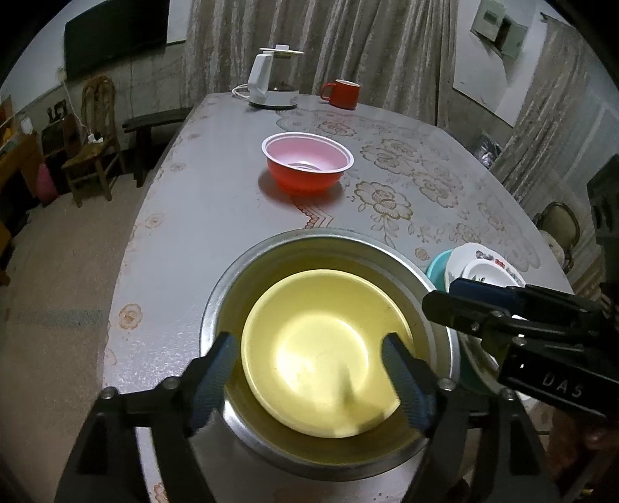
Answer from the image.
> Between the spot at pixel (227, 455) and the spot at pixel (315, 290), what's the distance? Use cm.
14.3 centimeters
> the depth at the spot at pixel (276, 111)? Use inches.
19.2 inches
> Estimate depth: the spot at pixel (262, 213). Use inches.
10.4 inches
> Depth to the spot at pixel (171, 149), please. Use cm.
32.7 centimeters
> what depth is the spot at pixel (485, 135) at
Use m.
1.801 meters
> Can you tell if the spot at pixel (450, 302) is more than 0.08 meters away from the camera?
yes
